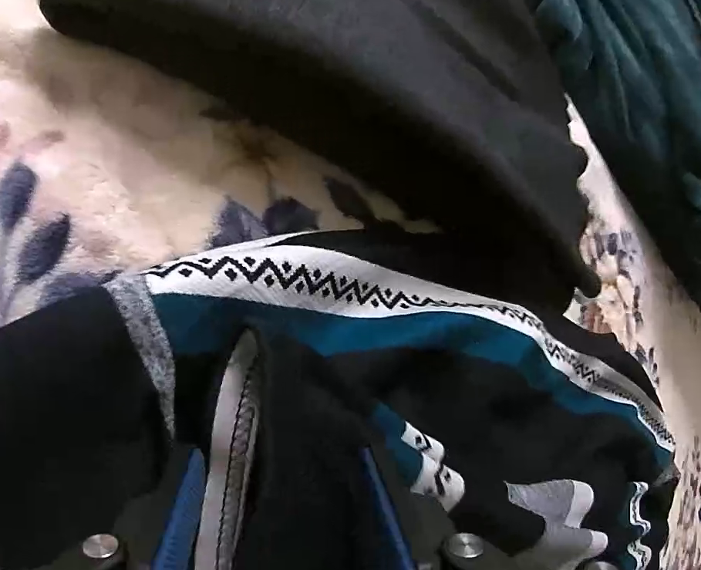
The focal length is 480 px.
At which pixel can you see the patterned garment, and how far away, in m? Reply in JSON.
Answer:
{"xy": [28, 425], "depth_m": 0.099}

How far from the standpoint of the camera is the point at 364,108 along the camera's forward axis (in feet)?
0.567

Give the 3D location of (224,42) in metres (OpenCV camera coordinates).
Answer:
(-0.043, -0.090, 0.152)

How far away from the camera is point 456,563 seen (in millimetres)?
71

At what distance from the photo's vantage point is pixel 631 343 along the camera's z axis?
0.367 metres

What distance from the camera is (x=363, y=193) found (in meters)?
0.220

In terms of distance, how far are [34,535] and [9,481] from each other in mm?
17

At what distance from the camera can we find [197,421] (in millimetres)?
130

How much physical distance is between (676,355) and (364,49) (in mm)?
499

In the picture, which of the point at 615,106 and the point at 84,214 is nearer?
the point at 84,214

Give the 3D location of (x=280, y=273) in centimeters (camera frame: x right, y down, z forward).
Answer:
(-2.3, -0.4, 15.7)

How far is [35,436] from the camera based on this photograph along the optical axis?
10.0cm

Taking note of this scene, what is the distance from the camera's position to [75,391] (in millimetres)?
109

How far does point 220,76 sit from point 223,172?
0.129 feet

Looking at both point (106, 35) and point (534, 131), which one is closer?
point (106, 35)

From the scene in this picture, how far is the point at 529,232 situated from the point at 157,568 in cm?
20.6

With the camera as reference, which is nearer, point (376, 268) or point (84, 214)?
point (84, 214)

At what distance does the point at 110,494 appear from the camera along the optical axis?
10.9 centimetres
